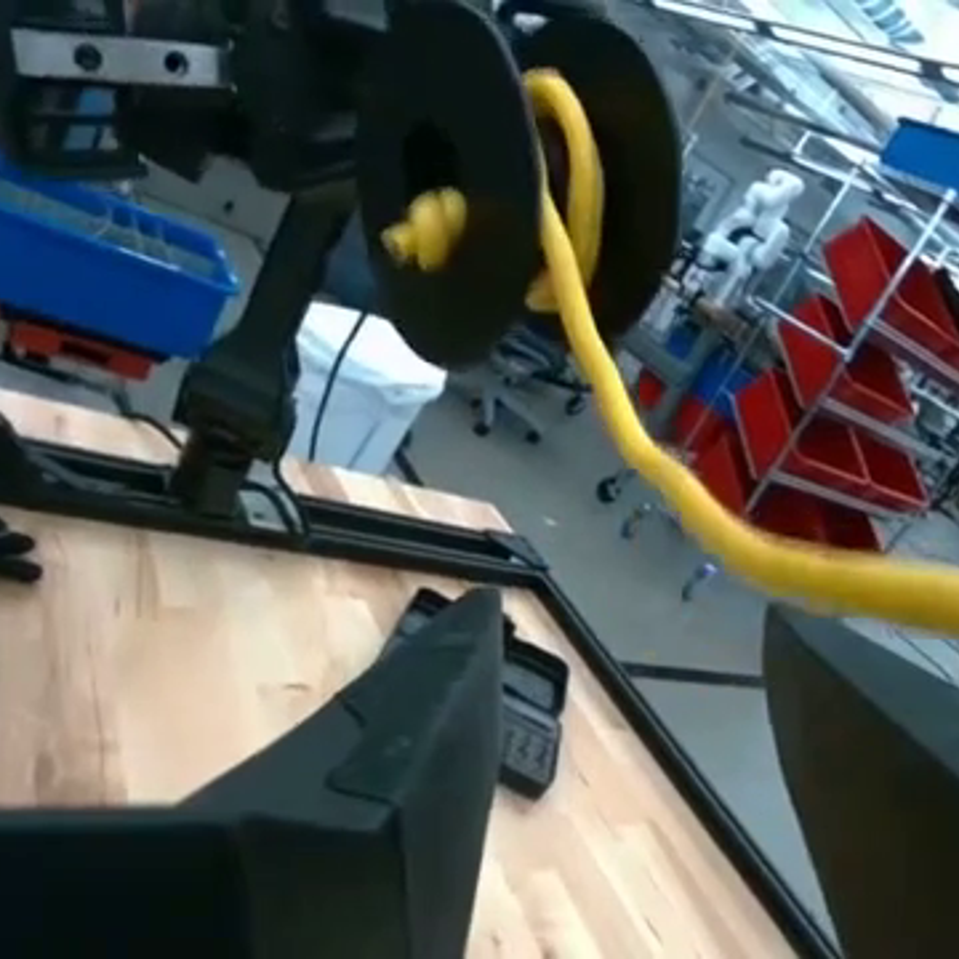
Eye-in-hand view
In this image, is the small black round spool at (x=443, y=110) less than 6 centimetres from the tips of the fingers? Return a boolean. False
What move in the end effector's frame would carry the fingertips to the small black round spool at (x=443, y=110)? 3.3 centimetres left, 6.5 centimetres up and 8.5 centimetres forward
